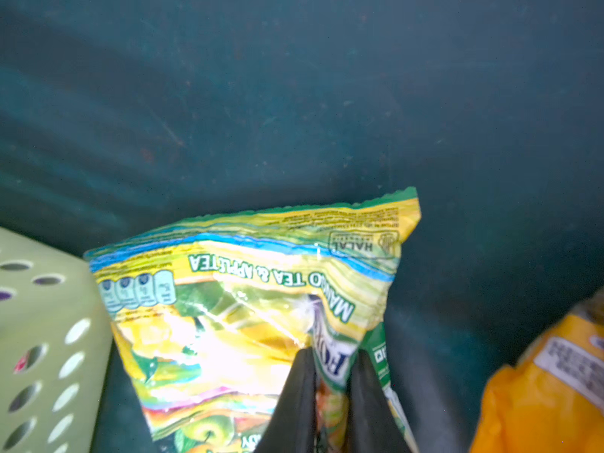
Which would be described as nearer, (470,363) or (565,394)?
(565,394)

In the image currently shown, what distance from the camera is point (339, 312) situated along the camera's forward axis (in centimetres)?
7.9

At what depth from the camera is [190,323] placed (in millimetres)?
99

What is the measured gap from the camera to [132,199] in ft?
0.424

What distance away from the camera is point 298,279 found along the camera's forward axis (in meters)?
0.088

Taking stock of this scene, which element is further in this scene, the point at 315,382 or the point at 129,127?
the point at 129,127

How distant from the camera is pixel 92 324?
115mm

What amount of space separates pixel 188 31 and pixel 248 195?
7.2cm

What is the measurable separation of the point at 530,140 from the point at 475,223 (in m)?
0.038

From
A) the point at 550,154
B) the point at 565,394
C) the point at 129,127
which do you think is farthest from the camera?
the point at 129,127

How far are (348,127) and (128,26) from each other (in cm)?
10.7

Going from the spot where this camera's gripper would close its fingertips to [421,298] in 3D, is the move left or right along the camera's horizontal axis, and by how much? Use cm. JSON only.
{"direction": "right", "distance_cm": 4.4}

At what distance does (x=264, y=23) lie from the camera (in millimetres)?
110

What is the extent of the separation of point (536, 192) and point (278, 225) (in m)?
0.109

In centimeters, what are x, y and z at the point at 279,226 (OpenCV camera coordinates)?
(-0.8, 0.0, 9.5)

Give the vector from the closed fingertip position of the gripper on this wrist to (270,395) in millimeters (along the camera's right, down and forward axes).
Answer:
(-22, 11, 3)

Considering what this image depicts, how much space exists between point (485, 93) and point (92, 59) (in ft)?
0.572

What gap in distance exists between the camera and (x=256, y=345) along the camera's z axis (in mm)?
96

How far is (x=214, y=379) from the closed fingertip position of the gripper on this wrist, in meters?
0.045

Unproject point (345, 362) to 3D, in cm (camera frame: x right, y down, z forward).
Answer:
(1.3, 3.8, 7.6)

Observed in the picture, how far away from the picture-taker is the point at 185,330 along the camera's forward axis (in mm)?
100

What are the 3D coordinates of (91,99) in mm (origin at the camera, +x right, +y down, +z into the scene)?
(-97, -55, 127)

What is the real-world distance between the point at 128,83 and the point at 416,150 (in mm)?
133

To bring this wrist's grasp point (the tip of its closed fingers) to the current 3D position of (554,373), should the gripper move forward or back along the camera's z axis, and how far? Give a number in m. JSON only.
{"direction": "back", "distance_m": 0.017}

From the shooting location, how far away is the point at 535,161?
0.097 meters

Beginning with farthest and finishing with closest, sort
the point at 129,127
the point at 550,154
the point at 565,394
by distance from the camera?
the point at 129,127 → the point at 550,154 → the point at 565,394

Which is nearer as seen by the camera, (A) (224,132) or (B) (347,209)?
(B) (347,209)
